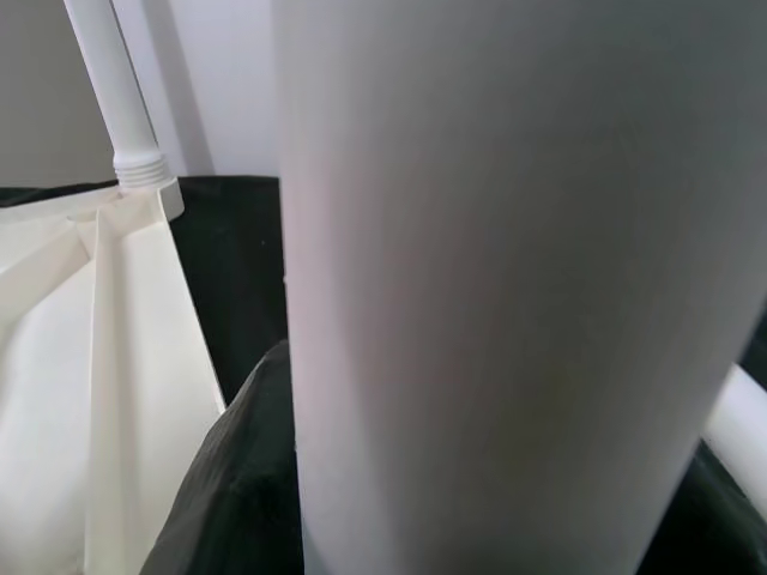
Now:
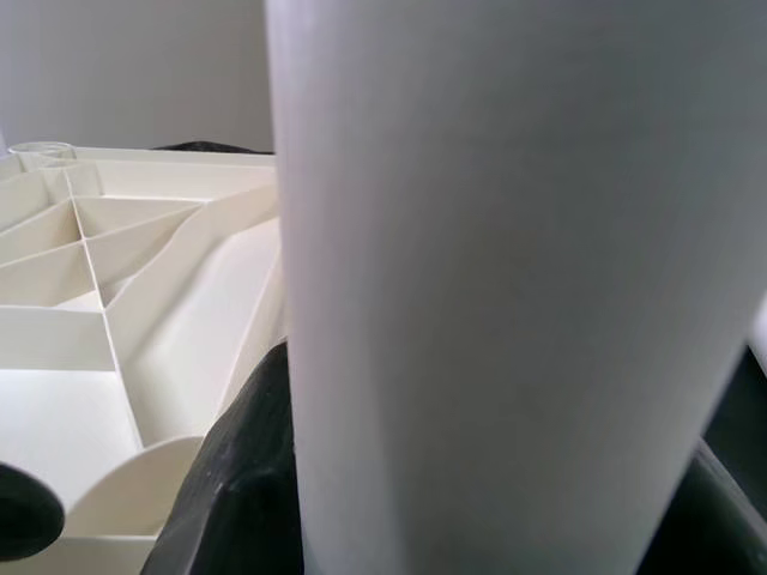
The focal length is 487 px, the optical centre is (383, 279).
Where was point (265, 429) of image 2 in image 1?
on the gripper
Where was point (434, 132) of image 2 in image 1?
out of view
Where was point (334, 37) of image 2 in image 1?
out of view
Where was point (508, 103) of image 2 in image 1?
out of view
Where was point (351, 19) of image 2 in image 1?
out of view
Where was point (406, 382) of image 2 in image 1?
out of view
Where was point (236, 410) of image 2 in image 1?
on the gripper
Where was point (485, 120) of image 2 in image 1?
out of view
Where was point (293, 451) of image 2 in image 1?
on the gripper
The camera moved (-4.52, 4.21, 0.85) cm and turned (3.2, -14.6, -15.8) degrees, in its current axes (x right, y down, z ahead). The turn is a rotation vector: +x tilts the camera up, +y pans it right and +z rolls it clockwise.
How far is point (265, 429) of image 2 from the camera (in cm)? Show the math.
Match in image 1: it moves with the camera, so can't triangulate
Estimated depth ≈ 6.1 cm
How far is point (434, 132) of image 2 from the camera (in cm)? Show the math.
Match in image 1: out of view, so can't triangulate
Estimated depth ≈ 4.7 cm
